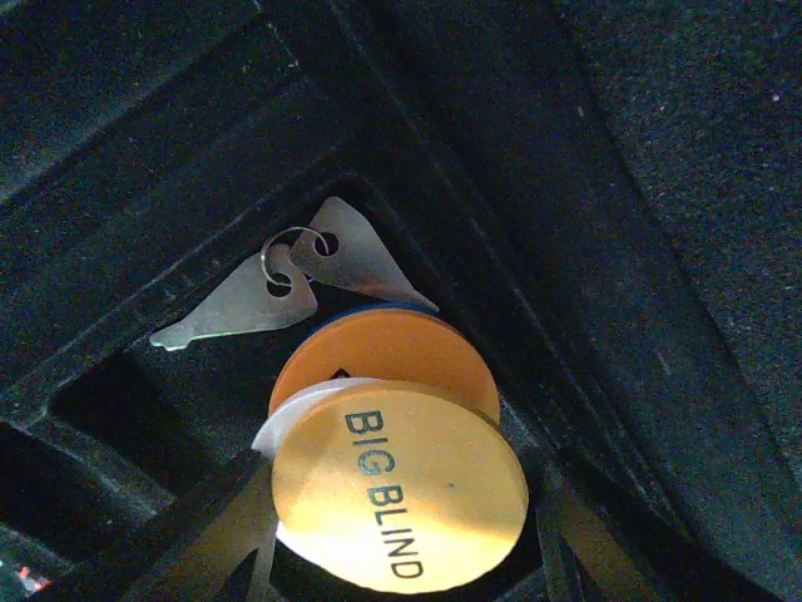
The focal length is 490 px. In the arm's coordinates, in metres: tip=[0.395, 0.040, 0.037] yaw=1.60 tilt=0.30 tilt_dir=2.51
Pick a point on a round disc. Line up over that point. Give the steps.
Round disc: at (399, 488)
Where the gripper would land: (407, 474)
Gap right in the picture ≈ -0.003 m
Gap up in the picture ≈ 0.002 m
Picture right, in the arm's axes = (cos(yaw), sin(yaw)) = (cos(1.60), sin(1.60)) = (-0.029, 1.000)
Picture up, in the arm's axes = (-sin(yaw), cos(yaw)) = (-1.000, -0.029)
Move = gap right * picture right + gap up * picture up = -0.003 * (-0.029, 1.000) + 0.002 * (-1.000, -0.029) = (-0.002, -0.003) m
Target = tip + move = (0.395, 0.040) + (-0.002, -0.003) = (0.393, 0.037) m
Length of the move = sqrt((-0.002)^2 + (-0.003)^2) = 0.004 m
Lined up to begin with (within 0.02 m)? 0.004 < 0.02, so yes
